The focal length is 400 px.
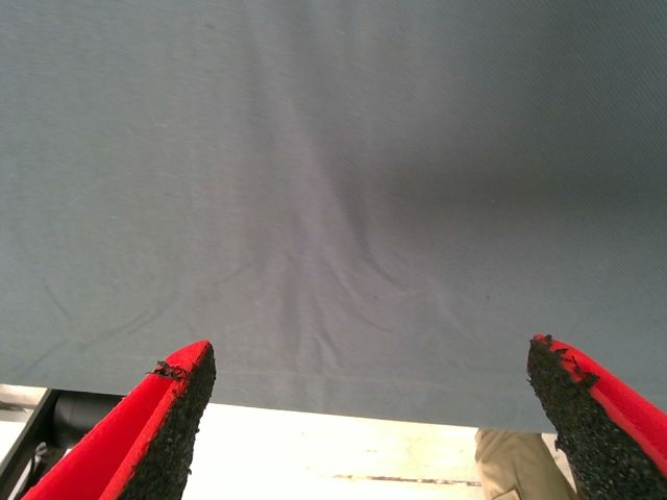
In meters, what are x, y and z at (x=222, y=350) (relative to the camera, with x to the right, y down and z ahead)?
(-0.077, 0.069, 0.263)

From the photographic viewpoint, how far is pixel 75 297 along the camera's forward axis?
0.787 feet

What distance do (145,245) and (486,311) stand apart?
192 millimetres

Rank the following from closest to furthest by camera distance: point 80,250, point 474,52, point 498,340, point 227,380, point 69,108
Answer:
1. point 474,52
2. point 69,108
3. point 80,250
4. point 498,340
5. point 227,380

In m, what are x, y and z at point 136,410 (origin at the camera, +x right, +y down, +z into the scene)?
(-0.035, 0.029, 0.069)

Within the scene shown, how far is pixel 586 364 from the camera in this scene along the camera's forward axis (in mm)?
79

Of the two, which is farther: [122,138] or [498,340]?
[498,340]

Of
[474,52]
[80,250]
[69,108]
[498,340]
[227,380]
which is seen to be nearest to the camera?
[474,52]

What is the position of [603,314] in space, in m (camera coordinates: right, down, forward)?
(0.151, 0.039, 0.226)

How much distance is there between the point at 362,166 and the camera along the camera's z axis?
0.584 ft

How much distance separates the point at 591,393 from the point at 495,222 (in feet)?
0.42

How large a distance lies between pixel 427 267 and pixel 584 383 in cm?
13.6

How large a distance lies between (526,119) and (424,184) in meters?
0.05

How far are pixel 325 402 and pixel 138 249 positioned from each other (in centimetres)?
17.0

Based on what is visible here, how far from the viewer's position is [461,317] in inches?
9.18

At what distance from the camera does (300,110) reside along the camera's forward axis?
0.540 ft

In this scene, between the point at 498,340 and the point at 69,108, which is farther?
the point at 498,340

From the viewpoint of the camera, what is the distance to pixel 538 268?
0.684 feet

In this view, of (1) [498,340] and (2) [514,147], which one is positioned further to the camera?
(1) [498,340]

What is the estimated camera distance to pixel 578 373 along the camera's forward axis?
0.259 ft

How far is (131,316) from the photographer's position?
0.25 metres

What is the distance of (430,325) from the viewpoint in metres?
0.24

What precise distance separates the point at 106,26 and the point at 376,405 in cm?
27.1
